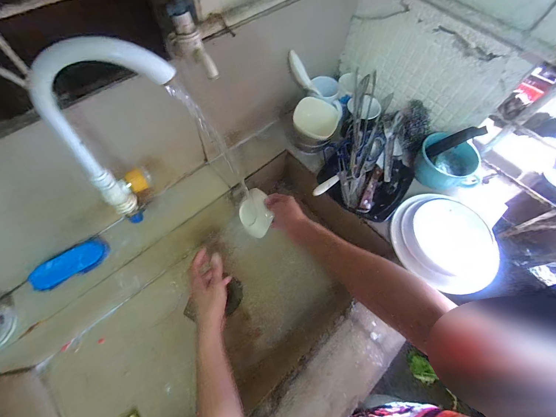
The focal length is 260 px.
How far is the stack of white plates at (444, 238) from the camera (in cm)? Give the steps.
Edge pixels: (390, 242), (497, 243)
Real size ≈ 24.3 cm
Size in the image = √((497 − 390)² + (243 − 242)²) = 107 px
Distance = focal length × real size / size in the image = 260 × 24.3 / 107 = 59.0 cm
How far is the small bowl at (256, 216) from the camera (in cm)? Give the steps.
Edge pixels: (256, 188), (256, 238)
Real size ≈ 12.1 cm
Size in the image = 238 − 188 = 50 px
Distance = focal length × real size / size in the image = 260 × 12.1 / 50 = 62.9 cm
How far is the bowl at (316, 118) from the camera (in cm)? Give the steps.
Edge pixels: (294, 108), (336, 129)
Real size ≈ 11.6 cm
Size in the image = √((336 − 294)² + (129 − 108)²) = 47 px
Distance = focal length × real size / size in the image = 260 × 11.6 / 47 = 64.2 cm
